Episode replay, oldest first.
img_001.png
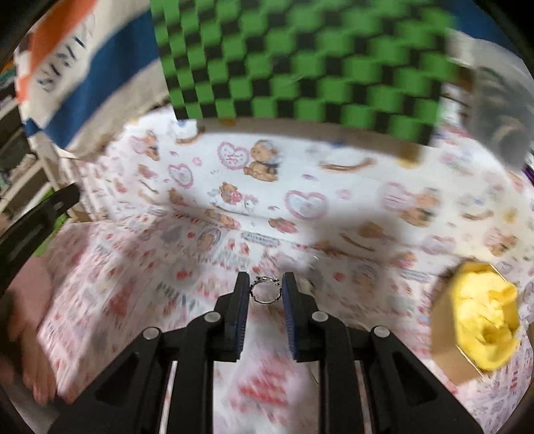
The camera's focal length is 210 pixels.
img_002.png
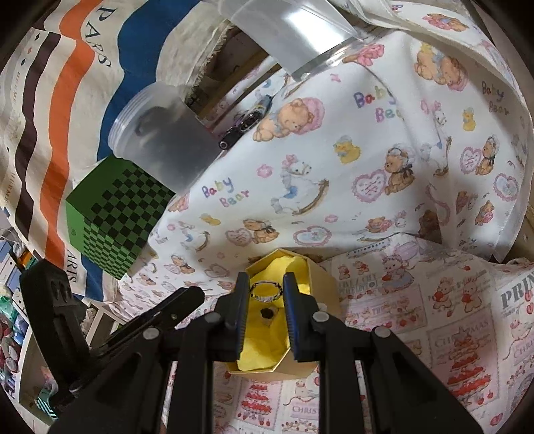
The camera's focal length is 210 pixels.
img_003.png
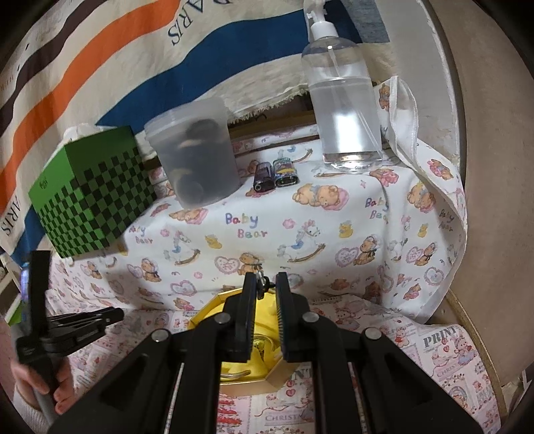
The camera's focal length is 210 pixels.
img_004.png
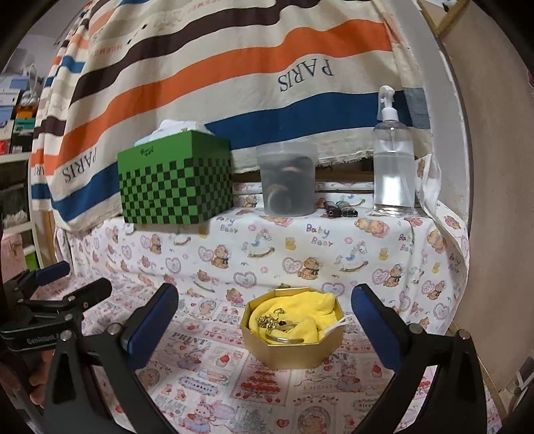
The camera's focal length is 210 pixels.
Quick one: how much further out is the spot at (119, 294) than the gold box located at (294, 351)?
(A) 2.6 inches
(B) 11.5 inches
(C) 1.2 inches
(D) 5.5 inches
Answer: D
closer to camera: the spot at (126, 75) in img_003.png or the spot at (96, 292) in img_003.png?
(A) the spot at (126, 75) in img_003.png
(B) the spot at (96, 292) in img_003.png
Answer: A
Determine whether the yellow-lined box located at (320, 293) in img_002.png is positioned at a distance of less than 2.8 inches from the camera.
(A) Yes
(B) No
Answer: B
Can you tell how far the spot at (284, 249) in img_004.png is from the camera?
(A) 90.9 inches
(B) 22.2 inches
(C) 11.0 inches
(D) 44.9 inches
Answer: C
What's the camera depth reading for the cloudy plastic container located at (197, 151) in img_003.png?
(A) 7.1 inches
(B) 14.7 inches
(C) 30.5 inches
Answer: A
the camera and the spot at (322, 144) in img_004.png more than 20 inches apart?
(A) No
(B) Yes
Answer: A
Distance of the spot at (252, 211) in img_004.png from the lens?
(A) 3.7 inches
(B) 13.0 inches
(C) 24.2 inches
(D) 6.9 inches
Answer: B
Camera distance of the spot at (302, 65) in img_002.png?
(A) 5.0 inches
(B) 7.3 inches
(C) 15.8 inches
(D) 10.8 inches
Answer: A
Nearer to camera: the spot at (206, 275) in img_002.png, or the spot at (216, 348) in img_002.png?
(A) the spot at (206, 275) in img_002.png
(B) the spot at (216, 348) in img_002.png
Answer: B
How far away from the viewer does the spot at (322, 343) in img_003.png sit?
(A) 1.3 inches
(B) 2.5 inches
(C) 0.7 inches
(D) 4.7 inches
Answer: B
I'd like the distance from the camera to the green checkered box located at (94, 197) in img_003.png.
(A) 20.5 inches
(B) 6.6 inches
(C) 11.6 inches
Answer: B
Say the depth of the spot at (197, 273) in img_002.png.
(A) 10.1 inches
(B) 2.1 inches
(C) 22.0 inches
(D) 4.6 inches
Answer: A
